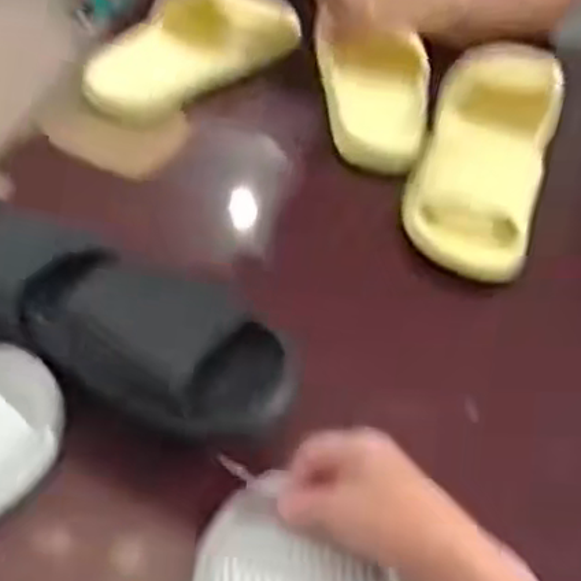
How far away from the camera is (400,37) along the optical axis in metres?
0.894

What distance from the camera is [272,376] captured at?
1.782 ft

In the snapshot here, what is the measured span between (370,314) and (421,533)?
216mm

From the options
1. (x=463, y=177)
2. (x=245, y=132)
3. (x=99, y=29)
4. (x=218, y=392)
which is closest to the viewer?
(x=218, y=392)

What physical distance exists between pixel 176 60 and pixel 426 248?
337 millimetres

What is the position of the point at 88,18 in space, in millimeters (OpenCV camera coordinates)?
(-221, -293, 974)

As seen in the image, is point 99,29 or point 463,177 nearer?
point 463,177

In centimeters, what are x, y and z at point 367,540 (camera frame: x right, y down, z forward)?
(4.1, 13.2, 44.8)

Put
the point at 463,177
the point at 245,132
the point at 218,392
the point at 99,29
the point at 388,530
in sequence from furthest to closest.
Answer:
the point at 99,29, the point at 245,132, the point at 463,177, the point at 218,392, the point at 388,530

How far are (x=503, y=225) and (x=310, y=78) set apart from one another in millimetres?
319

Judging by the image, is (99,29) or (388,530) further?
(99,29)

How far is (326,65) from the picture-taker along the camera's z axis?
35.72 inches

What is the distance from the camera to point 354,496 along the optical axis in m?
0.461

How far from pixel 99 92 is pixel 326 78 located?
226mm

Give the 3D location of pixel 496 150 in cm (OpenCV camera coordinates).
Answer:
(17.3, -11.6, 76.4)

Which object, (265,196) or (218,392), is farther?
(265,196)

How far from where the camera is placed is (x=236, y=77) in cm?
92.8

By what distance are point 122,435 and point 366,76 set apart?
467mm

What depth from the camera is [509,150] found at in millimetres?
765

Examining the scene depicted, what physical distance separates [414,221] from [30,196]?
0.333m

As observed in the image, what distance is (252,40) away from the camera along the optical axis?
939mm

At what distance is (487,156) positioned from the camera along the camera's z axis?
762 mm

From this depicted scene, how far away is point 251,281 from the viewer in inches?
24.95
